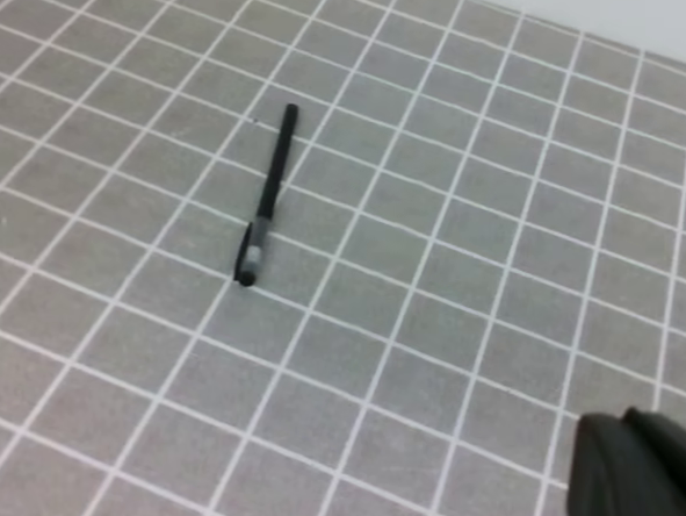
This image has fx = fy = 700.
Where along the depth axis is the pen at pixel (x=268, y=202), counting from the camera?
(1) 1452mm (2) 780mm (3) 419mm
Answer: 3
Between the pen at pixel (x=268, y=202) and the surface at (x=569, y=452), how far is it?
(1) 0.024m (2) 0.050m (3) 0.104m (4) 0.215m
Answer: 4
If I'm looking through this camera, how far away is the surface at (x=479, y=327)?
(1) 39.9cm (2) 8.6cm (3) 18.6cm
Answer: 1
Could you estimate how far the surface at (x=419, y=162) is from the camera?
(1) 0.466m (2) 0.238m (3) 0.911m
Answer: 1
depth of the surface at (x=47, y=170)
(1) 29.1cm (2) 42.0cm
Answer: 2
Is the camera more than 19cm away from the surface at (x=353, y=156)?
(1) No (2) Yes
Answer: 2
